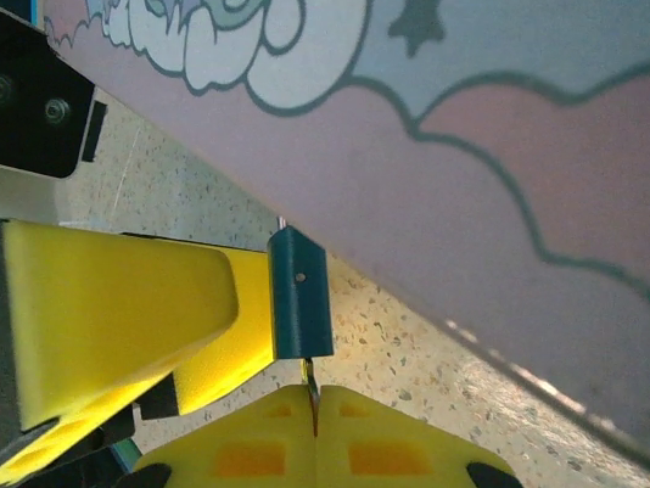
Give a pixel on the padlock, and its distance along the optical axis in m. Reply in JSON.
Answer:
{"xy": [300, 291], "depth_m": 0.092}

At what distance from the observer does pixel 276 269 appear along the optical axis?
0.094 meters

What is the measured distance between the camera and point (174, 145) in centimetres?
24.1

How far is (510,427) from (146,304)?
0.289ft

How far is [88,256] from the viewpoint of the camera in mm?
76

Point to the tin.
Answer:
(527, 133)

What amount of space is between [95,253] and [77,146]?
0.099 metres

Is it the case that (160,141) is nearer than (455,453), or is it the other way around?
(455,453)

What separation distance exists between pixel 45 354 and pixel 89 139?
0.370 ft

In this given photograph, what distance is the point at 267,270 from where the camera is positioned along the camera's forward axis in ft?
0.466

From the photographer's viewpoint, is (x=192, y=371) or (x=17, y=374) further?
(x=192, y=371)

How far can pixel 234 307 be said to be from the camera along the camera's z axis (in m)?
0.089

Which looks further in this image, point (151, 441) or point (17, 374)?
point (151, 441)

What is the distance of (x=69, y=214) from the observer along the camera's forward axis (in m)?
0.404

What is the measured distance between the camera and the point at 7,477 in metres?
0.087

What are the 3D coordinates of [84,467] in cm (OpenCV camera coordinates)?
(-17.6, 16.4, 34.2)

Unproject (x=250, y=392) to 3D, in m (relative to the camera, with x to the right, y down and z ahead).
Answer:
(-0.031, 0.062, 0.200)

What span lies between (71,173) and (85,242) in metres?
0.096

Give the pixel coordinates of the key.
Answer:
[311,374]

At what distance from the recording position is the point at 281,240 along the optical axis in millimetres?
93
